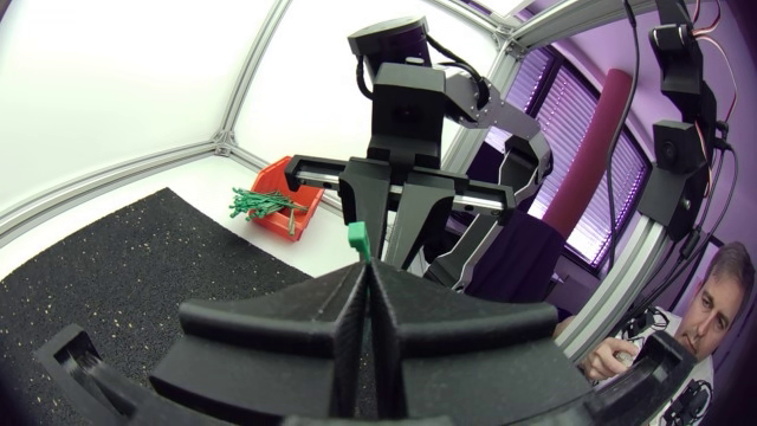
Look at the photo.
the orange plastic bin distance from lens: 64.0 centimeters
